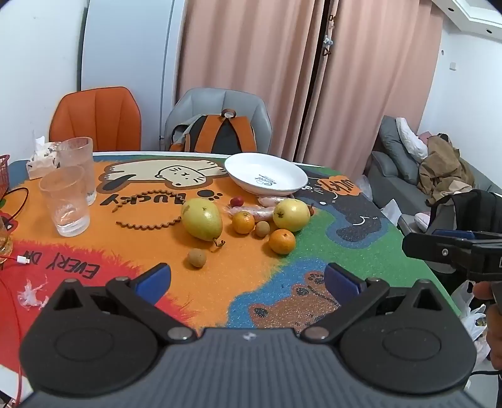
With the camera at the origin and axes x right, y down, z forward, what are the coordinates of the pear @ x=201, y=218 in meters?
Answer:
(-0.071, 0.015, 0.346)
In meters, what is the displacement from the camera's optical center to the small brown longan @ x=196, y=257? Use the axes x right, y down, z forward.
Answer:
(-0.074, 0.068, 0.321)
